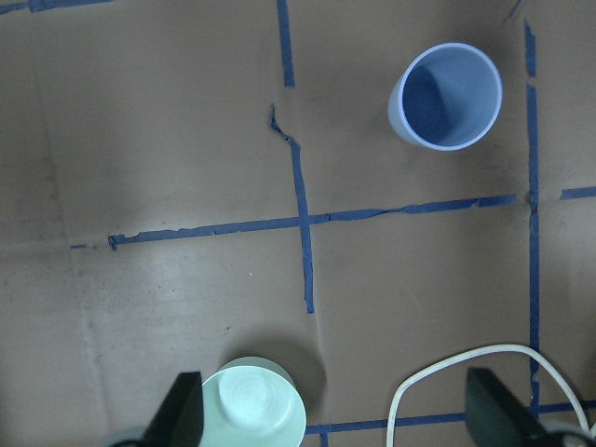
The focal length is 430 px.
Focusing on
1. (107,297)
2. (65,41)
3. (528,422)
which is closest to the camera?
(528,422)

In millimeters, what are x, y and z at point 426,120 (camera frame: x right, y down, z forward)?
(122, -99, 428)

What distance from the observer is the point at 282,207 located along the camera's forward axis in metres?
0.447

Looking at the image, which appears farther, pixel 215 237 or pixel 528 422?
pixel 215 237

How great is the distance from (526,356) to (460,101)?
0.287 meters

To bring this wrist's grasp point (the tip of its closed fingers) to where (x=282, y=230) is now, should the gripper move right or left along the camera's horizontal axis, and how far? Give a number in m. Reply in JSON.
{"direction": "left", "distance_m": 0.033}

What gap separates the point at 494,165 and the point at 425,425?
296 mm

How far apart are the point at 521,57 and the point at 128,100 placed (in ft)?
1.285

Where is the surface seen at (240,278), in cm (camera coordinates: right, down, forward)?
(-6.7, 6.2, 46.0)

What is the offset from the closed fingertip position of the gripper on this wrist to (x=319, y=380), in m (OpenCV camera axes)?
(0.007, 0.117, 0.318)

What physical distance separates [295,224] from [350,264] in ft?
0.235

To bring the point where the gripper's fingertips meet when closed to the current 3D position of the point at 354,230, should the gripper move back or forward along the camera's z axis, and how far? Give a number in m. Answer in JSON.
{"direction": "forward", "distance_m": 0.290}

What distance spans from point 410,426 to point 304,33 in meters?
0.437

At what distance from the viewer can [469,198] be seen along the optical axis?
44.3 cm

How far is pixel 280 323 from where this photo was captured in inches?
18.40

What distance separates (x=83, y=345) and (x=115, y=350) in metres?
0.036

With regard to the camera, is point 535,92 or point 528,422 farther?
point 535,92

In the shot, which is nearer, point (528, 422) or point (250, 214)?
point (528, 422)

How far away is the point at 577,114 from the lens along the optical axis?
0.428m

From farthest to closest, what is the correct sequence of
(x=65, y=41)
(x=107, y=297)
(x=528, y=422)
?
1. (x=107, y=297)
2. (x=65, y=41)
3. (x=528, y=422)

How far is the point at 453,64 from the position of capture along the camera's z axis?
1.177 ft

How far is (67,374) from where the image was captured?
18.94 inches

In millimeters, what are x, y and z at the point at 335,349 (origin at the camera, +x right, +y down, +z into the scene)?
(35, 141, 471)

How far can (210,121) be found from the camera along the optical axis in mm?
434

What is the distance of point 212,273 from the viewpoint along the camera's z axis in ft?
1.507

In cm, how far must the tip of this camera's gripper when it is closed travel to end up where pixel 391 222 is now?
30.5

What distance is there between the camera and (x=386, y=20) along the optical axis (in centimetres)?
41.7
